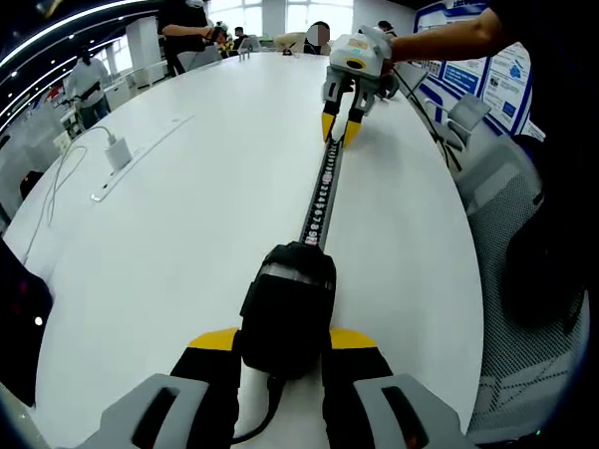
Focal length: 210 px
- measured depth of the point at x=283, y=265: 105 mm.
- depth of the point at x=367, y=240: 227 mm.
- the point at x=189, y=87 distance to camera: 618 mm.
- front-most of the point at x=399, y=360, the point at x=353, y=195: The point at x=399, y=360.
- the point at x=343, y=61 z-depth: 225 mm.
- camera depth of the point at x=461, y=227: 256 mm.
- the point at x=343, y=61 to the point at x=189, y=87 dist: 701 mm.
